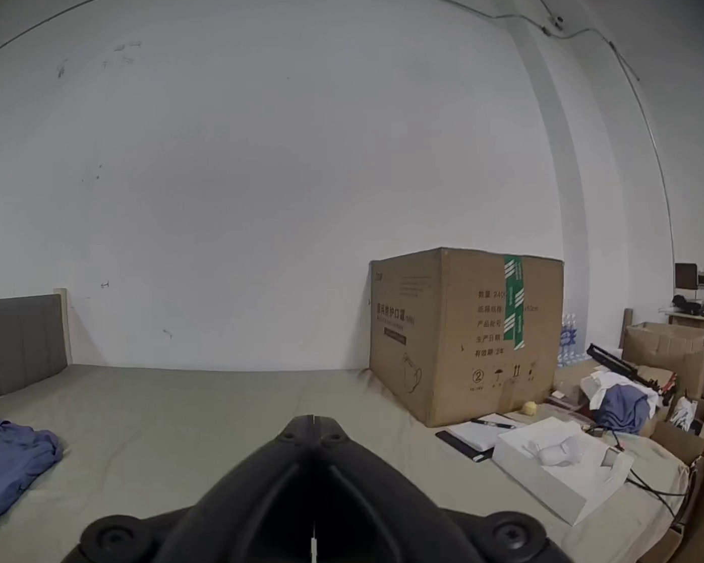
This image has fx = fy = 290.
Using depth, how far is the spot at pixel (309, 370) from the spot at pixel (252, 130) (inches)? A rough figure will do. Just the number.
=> 44
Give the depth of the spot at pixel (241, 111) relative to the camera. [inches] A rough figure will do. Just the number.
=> 45
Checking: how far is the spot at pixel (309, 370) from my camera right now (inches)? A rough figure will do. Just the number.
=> 48
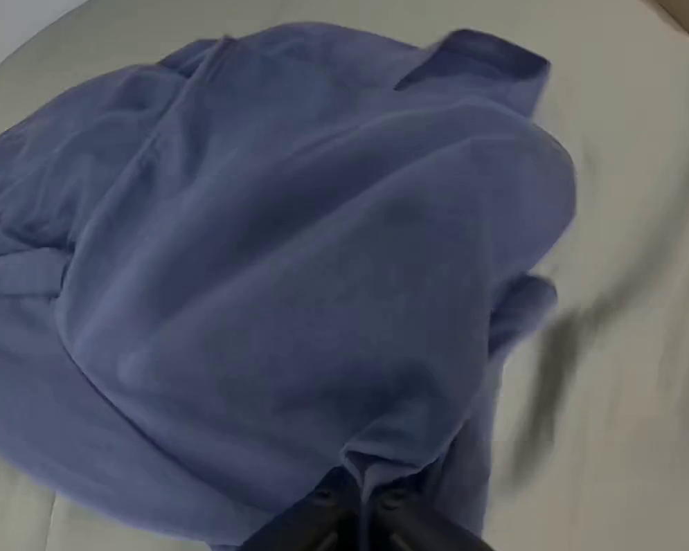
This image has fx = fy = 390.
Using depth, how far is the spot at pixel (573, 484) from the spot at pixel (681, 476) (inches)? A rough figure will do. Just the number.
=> 2
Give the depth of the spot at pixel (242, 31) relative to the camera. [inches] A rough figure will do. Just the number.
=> 10
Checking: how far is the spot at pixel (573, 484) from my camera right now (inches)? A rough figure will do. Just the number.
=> 4
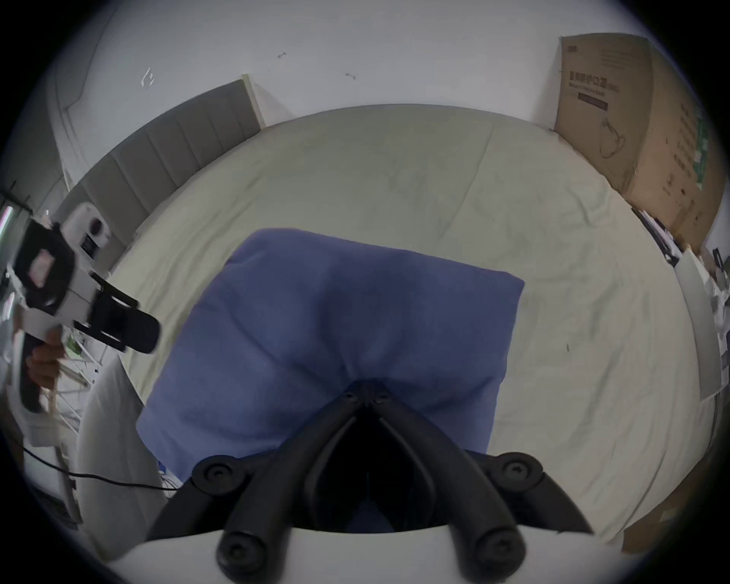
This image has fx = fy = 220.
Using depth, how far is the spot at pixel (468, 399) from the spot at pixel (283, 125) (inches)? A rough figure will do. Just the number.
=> 47
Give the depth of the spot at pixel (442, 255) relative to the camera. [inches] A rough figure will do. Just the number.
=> 7
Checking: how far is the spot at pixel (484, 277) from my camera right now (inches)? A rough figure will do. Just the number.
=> 6
